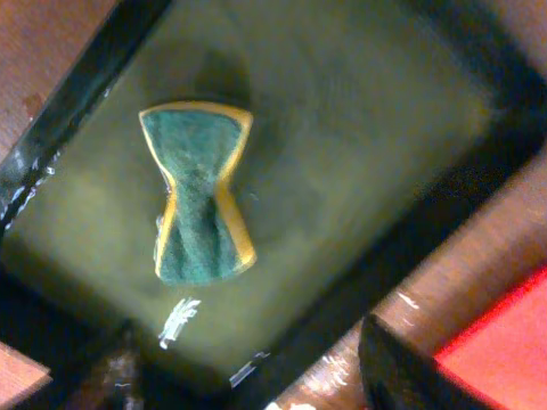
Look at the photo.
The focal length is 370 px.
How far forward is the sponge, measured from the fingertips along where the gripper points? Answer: 9.7 centimetres
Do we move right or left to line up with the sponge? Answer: Left
